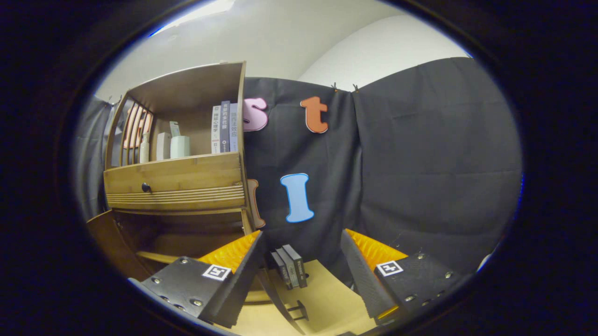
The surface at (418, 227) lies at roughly 533 mm from the camera.
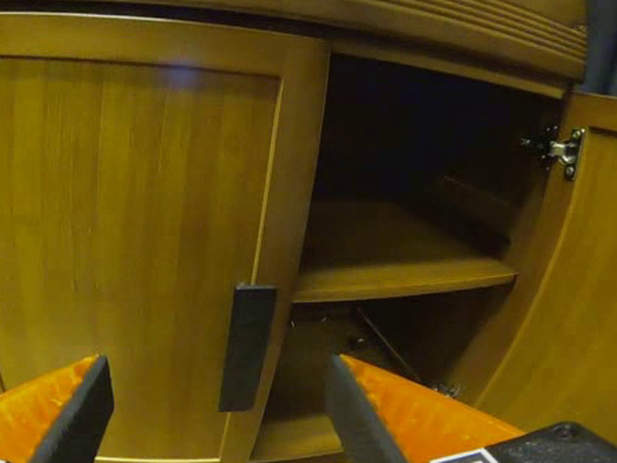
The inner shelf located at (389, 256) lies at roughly 434 mm from the camera.
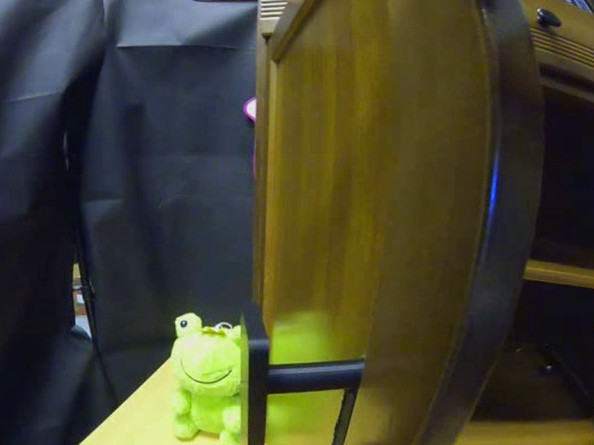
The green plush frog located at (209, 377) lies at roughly 393 mm from the camera.
